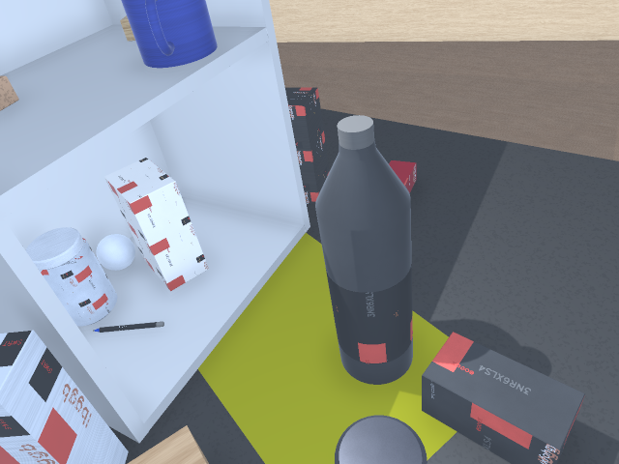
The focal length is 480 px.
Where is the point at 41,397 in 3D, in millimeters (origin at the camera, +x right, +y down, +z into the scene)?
(-226, 140, 407)

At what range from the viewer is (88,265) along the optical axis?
0.640 meters

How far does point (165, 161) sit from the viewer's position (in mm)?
864

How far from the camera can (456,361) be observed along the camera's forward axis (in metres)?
0.492

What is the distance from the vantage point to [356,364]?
1.802 ft

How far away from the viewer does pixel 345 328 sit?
20.33 inches

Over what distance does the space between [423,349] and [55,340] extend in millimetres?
401

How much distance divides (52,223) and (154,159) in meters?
0.208

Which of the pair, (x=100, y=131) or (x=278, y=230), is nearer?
(x=100, y=131)

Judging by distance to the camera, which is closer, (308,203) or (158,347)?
(158,347)

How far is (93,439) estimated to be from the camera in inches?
18.73

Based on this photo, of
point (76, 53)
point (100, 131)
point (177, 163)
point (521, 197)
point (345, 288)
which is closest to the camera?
point (100, 131)

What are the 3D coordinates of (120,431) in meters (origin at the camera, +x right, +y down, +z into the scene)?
(-0.218, 0.230, 0.557)

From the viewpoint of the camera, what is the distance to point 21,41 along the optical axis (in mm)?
609

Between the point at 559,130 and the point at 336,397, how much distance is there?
1995mm

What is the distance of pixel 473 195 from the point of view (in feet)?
2.653

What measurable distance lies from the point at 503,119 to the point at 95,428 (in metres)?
2.229
